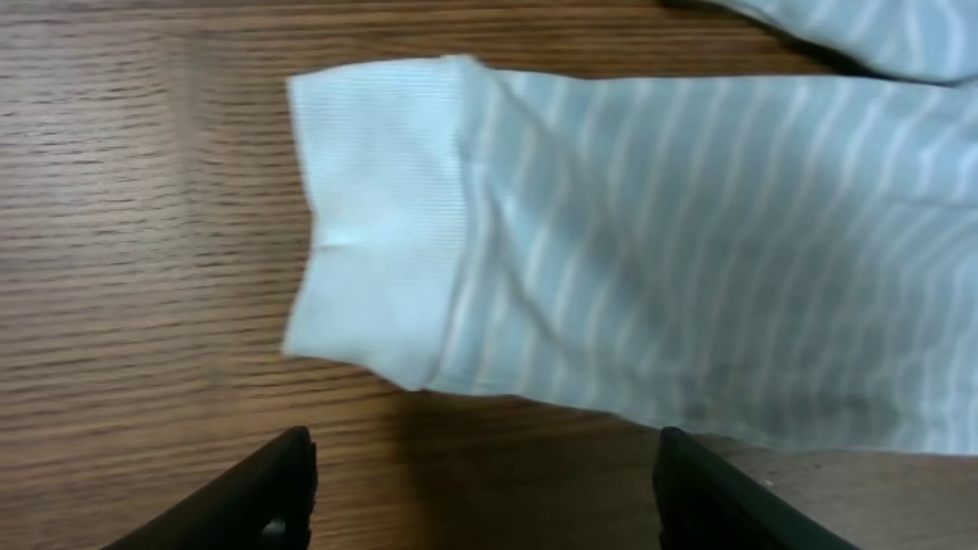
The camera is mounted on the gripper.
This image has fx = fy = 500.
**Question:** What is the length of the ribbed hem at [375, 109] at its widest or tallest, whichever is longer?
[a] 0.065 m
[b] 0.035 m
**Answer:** a

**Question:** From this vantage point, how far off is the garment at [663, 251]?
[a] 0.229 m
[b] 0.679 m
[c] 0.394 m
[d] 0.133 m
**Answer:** d

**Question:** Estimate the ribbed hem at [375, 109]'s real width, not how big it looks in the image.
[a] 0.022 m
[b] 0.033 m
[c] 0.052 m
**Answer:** b

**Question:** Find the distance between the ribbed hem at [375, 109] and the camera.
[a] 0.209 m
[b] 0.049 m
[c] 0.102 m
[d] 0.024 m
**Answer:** c

